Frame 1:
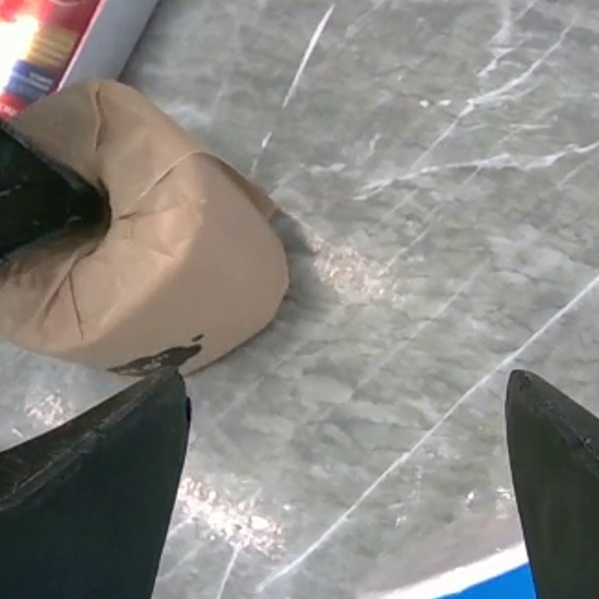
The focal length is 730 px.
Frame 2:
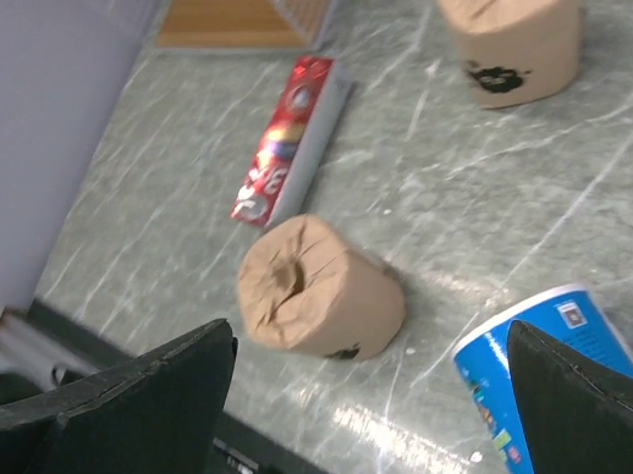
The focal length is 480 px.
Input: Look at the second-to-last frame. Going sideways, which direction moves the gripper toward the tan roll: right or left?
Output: Left
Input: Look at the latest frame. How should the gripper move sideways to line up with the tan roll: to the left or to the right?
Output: Right
